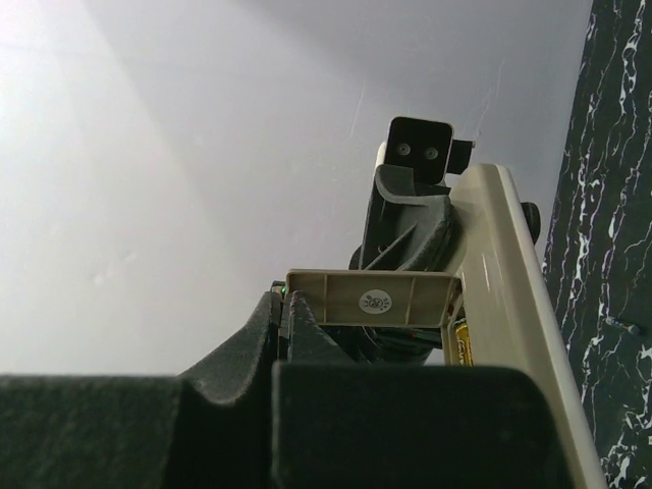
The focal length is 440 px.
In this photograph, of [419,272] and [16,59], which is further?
[16,59]

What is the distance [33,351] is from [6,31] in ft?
1.76

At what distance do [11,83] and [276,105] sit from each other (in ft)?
1.44

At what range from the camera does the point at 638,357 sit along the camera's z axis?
0.48 meters

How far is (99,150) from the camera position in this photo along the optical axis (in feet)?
2.33

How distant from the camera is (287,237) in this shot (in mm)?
724

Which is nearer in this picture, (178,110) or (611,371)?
(611,371)

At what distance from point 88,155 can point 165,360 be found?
1.203ft

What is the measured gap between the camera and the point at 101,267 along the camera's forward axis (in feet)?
2.39

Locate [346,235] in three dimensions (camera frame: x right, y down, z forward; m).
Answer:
(0.033, -0.014, 0.723)

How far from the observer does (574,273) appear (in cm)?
61.6

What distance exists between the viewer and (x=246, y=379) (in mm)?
75

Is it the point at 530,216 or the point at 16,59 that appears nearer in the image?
the point at 530,216

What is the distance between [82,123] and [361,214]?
48.2cm

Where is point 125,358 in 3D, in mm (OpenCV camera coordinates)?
(-345, 196, 742)

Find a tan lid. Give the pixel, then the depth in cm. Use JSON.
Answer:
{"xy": [374, 299], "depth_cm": 15.8}

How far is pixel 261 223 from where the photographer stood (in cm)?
72.2

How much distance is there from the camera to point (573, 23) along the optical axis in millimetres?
696
